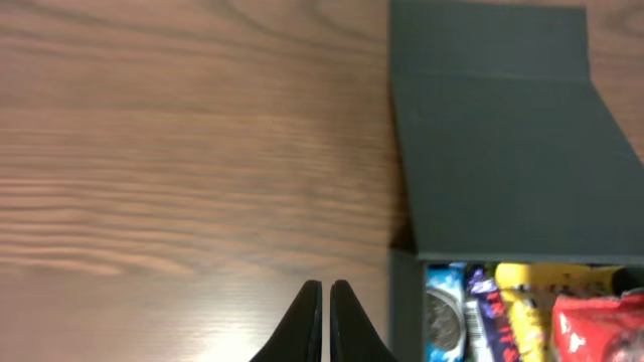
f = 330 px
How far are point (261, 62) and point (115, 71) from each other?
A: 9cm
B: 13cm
B: 13cm

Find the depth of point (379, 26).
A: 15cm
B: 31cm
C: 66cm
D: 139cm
B: 31cm

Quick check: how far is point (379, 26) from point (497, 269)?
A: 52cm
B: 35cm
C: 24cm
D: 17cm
C: 24cm

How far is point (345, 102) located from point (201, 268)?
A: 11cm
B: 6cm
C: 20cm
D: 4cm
C: 20cm

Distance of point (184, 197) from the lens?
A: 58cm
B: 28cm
B: 28cm

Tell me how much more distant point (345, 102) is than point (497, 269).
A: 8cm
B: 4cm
B: 4cm

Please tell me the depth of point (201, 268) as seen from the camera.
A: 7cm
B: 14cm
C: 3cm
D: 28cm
D: 28cm

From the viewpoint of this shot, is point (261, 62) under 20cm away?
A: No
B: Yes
A: No

